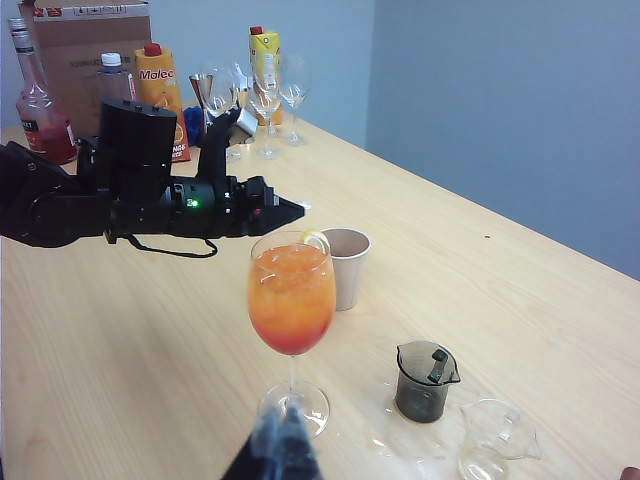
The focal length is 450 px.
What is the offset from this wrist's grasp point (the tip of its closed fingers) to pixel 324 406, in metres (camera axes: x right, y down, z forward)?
(0.008, 0.139, 0.383)

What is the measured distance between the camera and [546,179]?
1703 millimetres

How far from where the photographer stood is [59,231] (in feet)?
1.146

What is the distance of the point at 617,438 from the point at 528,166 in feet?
4.788

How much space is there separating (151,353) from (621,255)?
159.0 cm

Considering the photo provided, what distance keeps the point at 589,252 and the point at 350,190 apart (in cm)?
117.2

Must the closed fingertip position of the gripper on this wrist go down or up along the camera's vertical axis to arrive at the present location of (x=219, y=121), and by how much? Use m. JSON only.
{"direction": "up", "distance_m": 0.154}

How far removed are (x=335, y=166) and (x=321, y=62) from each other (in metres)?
1.234

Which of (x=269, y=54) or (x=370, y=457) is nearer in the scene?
(x=370, y=457)

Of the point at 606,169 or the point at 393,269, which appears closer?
the point at 393,269

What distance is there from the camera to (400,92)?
2197 mm

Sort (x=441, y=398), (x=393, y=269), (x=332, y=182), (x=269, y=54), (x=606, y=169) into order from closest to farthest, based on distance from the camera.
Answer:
(x=441, y=398) → (x=393, y=269) → (x=332, y=182) → (x=269, y=54) → (x=606, y=169)

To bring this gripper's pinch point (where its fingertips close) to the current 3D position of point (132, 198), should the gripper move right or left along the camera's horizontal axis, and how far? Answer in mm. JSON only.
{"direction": "left", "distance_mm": 153}

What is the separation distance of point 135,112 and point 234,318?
1.025 ft

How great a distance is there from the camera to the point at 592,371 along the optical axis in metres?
0.528

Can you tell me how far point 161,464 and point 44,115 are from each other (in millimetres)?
809

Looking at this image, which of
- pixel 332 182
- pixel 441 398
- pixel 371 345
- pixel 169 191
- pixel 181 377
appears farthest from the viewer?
pixel 332 182

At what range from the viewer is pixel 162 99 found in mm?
934

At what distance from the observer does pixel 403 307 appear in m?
0.618

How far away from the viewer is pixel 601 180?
5.053 feet

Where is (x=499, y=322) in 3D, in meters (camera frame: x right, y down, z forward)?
(0.227, 0.110, 0.596)

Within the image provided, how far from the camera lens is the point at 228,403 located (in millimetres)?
483

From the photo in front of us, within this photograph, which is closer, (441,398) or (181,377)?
(441,398)

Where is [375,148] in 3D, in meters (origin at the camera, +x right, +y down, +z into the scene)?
(0.276, -0.500, 2.524)

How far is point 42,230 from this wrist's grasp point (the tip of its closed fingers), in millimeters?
321

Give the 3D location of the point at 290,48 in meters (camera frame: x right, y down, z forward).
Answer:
(-0.151, -0.811, 1.947)

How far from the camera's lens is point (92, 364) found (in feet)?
1.721
